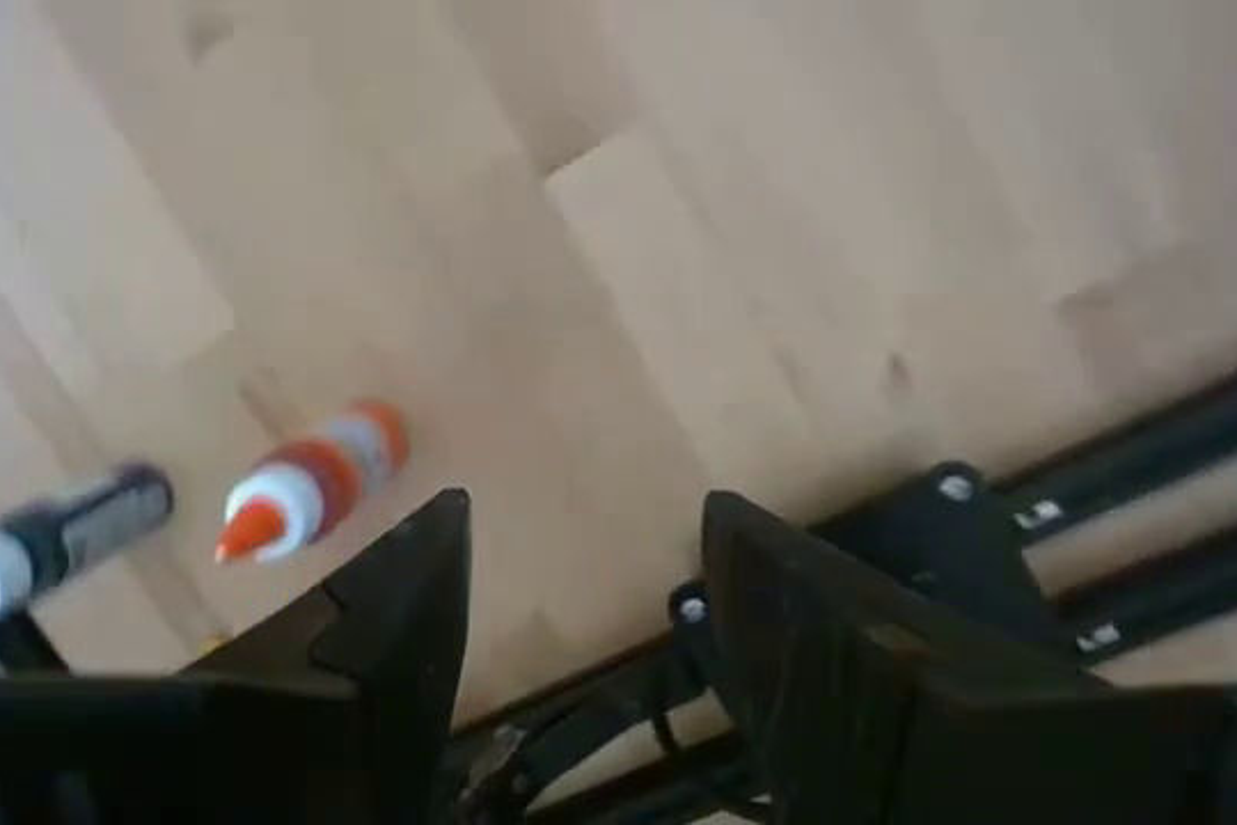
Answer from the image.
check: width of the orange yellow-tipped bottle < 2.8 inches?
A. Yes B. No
A
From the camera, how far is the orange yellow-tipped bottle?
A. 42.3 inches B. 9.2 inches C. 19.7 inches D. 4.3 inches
B
